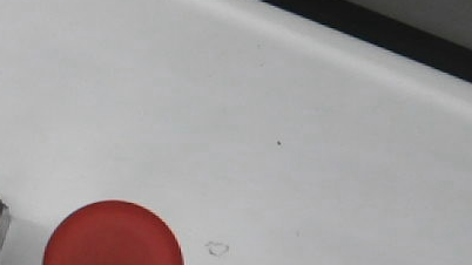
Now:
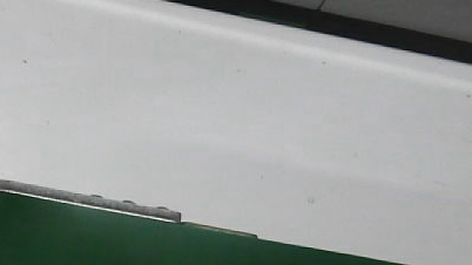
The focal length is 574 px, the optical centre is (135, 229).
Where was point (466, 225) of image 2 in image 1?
out of view
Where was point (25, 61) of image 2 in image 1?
[278, 145]
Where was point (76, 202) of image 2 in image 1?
out of view
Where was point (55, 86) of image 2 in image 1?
[313, 185]
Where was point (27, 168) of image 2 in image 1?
out of view
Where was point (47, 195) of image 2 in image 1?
out of view
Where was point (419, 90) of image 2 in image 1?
out of view
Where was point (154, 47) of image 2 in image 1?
[447, 150]
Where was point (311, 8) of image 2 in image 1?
out of view
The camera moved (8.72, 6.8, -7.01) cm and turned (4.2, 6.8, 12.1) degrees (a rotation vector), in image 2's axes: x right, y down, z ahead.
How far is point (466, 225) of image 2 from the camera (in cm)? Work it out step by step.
In image 1: out of view, so can't triangulate
Depth ≈ 33.4 cm
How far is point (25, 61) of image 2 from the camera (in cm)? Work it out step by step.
In image 1: (278, 145)
Lens distortion: small
Without the rotation = (278, 145) rotated by (-4.2, -6.8, -12.1) degrees = (191, 168)
Shift in x = 191 − 25 = 166 px
Pixels from centre = 191 − 135 = 56 px
Depth = (focal length × move right − pixels from centre × move ahead) / shift = (574 × 8.72 − 56 × (-7.01)) / 166 = (5005.28 − (-392.56)) / 166 = 5397.84 / 166 = 32.5 cm
